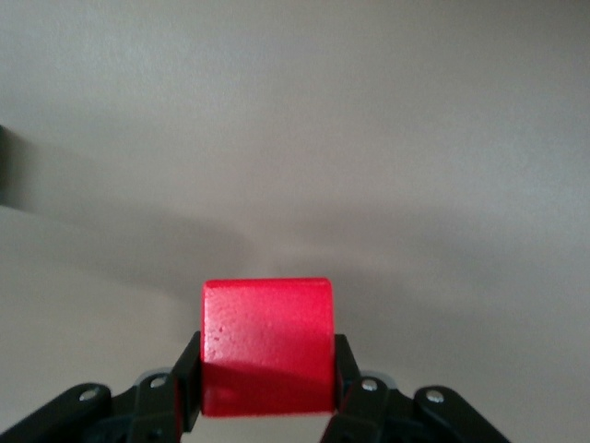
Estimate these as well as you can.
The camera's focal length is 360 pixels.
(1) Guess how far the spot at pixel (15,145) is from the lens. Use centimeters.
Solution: Roughly 24.7 cm
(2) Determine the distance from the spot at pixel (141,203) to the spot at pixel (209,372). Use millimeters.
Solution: Roughly 161 mm
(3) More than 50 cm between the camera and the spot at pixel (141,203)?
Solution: No
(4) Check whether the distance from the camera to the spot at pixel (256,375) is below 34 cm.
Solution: Yes
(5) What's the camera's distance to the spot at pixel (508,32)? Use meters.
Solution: Roughly 0.233 m
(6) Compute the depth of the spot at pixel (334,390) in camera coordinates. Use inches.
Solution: Roughly 5.3 in
